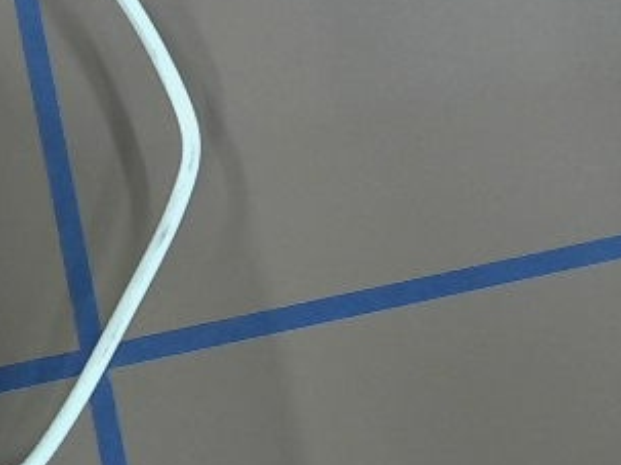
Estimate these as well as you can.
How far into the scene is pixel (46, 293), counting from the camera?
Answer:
About 381 mm
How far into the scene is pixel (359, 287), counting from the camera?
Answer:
About 414 mm
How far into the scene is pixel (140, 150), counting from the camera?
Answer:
About 397 mm
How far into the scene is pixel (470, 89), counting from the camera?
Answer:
About 436 mm
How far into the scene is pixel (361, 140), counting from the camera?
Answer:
About 421 mm
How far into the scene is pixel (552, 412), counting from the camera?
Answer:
About 430 mm
